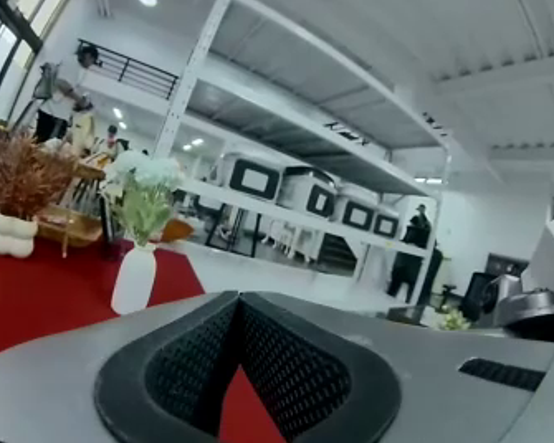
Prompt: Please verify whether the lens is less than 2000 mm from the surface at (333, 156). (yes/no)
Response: yes

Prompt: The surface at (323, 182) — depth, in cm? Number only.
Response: 128.9

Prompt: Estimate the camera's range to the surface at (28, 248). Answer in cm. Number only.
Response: 34.2

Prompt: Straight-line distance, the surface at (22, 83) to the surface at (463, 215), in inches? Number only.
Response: 374.8

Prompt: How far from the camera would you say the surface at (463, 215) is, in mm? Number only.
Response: 4688

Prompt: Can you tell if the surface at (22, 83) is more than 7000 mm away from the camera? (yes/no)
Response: no

